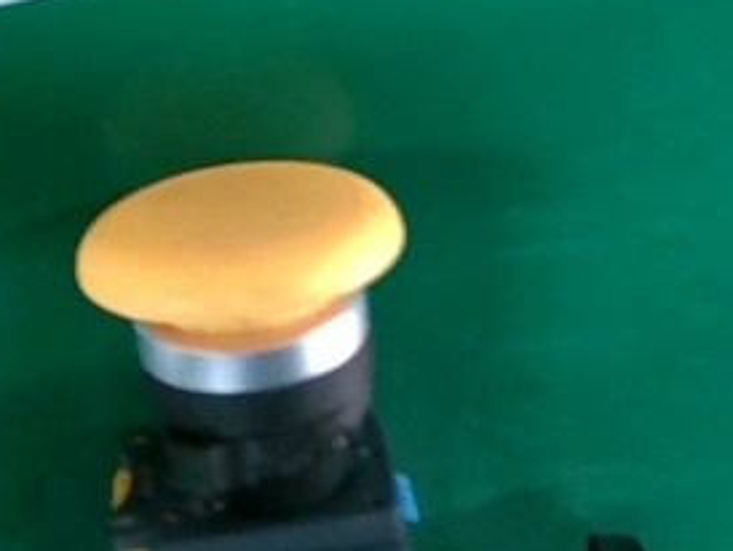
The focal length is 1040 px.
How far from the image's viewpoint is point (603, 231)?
15.0cm

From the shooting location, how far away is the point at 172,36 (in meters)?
0.13

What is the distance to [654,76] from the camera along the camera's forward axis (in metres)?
0.14

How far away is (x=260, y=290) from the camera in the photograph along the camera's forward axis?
0.12 metres

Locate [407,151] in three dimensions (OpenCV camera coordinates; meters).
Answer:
(0.006, -0.017, 0.142)

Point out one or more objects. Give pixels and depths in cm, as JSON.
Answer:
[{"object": "yellow-capped button", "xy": [255, 434], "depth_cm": 12.7}]

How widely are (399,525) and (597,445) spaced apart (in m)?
0.04

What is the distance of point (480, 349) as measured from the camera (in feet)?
0.50

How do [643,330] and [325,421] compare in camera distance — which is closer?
[325,421]

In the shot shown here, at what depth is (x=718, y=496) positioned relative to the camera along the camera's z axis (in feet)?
0.55

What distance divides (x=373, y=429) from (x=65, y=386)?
43 millimetres

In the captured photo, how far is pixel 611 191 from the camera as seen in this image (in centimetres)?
14.8

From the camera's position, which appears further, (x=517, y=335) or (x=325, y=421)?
(x=517, y=335)

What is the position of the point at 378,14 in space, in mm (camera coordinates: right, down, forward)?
(2, -35, 135)

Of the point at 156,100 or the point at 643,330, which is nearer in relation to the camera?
the point at 156,100

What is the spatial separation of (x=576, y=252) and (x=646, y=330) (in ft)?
0.06

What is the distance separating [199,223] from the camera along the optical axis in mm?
128

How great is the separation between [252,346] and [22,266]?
38mm
